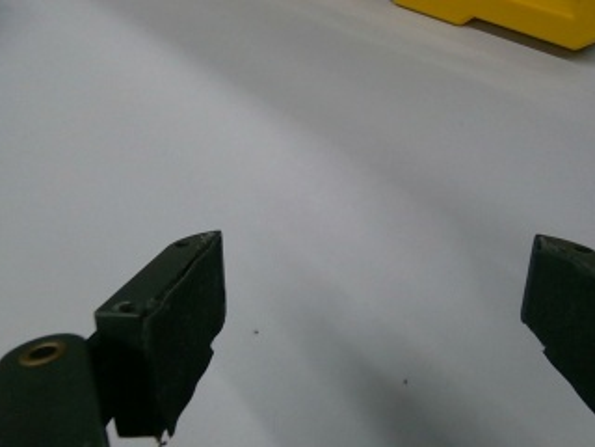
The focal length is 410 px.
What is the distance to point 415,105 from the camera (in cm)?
20.0

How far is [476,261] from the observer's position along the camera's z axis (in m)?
0.147

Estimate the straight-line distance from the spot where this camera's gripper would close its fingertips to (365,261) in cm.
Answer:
4.8

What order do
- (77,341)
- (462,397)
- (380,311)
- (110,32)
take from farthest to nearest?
(110,32) > (380,311) > (462,397) > (77,341)

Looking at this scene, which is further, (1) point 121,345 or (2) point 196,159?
(2) point 196,159

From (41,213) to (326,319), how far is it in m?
0.159

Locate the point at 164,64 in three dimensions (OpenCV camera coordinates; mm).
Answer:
(-85, -103, 269)

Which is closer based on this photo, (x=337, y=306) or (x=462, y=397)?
(x=462, y=397)

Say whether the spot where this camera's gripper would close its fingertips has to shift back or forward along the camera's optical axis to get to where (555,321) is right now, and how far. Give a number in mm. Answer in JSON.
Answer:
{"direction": "back", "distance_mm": 30}

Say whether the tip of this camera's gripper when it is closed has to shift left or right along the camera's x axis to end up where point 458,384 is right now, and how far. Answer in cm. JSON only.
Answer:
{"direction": "right", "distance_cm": 3.3}

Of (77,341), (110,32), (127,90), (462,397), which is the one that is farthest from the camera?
(110,32)

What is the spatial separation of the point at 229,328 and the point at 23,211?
137 millimetres

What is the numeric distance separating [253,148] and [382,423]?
139 millimetres

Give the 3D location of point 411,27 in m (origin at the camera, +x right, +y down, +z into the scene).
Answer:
(0.069, -0.118, 0.237)

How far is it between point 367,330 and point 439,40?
0.574 feet

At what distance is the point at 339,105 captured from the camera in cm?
21.2

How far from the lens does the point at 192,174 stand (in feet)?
0.678

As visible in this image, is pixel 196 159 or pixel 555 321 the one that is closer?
pixel 555 321

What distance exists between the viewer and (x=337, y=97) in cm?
21.5

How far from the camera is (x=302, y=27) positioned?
0.261 m

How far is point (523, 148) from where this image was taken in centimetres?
17.1

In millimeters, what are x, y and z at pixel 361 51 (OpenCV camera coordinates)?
(38, -101, 234)

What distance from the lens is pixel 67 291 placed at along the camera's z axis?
18.3 cm

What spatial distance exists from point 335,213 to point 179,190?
3.12 inches

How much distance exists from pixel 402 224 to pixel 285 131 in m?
0.083

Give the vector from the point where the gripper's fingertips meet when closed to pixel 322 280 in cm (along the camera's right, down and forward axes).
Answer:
(-0.9, 1.6, 4.6)

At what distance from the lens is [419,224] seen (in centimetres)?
16.1
